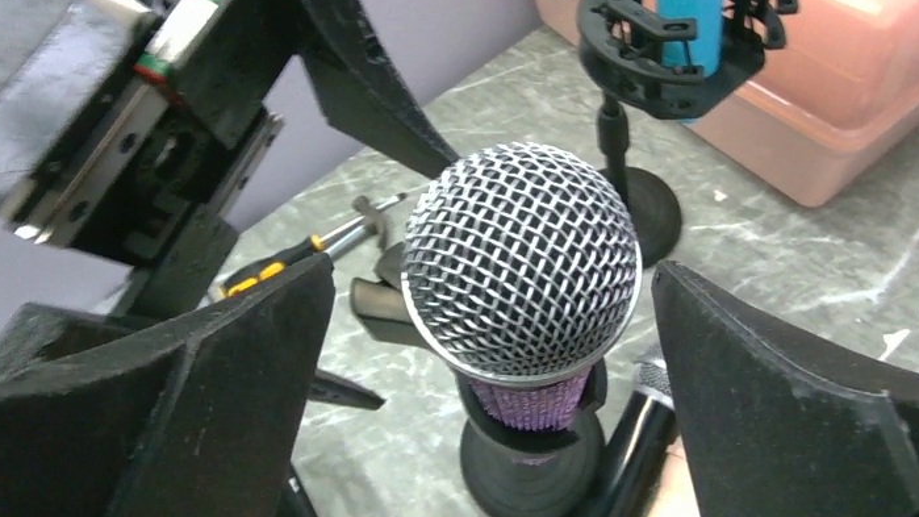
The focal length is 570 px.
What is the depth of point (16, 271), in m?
0.525
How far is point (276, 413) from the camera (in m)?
0.117
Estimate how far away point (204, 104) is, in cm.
15.8
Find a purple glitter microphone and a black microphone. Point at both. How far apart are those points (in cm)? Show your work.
Purple glitter microphone: pixel (523, 258), depth ≈ 12.5 cm
Black microphone: pixel (631, 462), depth ≈ 38.6 cm
Gap in the image plane ≈ 18.3 cm
Depth gap = 38.6 - 12.5 = 26.1 cm
Total distance = sqrt(gap in the image plane^2 + depth gap^2) = sqrt(18.3^2 + 26.1^2) = 31.9 cm
